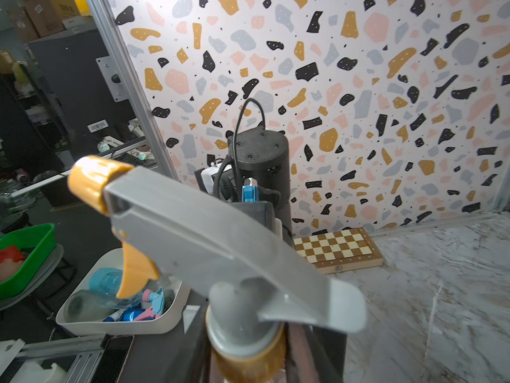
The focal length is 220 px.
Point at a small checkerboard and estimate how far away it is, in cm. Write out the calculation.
Location: (346, 249)
Edge pixels: (335, 232), (341, 270)
Span in pixels = sqrt((341 - 335)^2 + (270 - 232)^2) = 38 px
Real span: about 11.9 cm
Distance from the camera = focal length * real span / span in pixels = 220 * 11.9 / 38 = 68.9 cm
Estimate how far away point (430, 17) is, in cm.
50.1
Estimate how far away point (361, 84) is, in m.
0.568
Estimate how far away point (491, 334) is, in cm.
43.3
